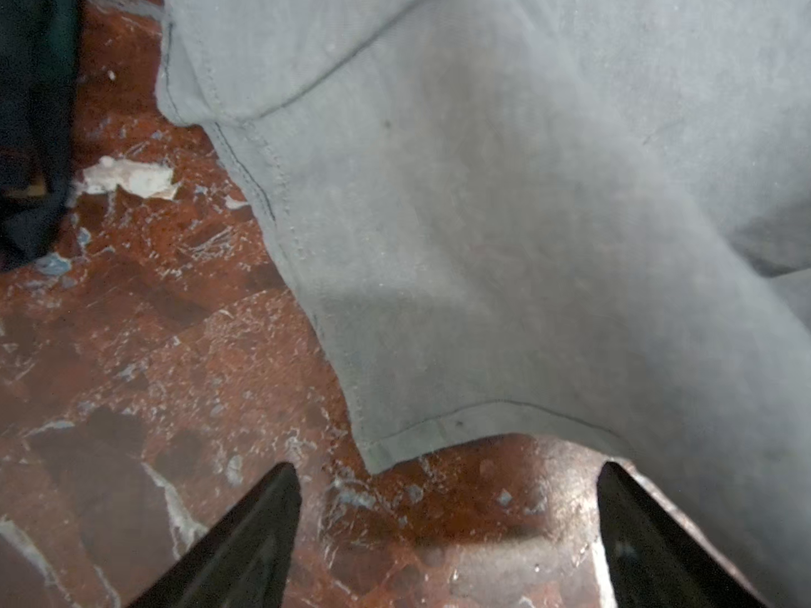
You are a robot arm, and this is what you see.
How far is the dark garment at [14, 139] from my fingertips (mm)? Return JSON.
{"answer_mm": 153}
